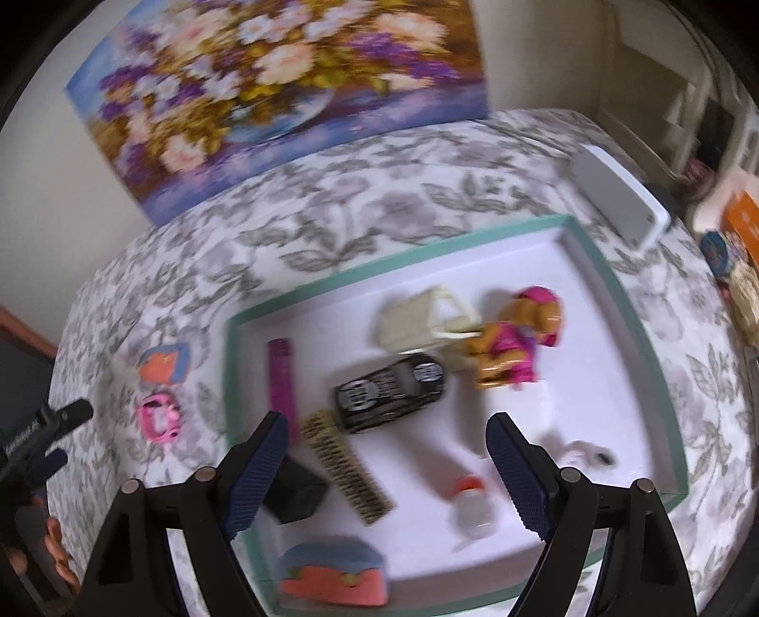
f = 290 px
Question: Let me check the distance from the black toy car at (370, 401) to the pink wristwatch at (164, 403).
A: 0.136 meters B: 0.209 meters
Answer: B

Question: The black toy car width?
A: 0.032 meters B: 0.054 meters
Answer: A

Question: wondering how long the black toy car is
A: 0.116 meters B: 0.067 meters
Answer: B

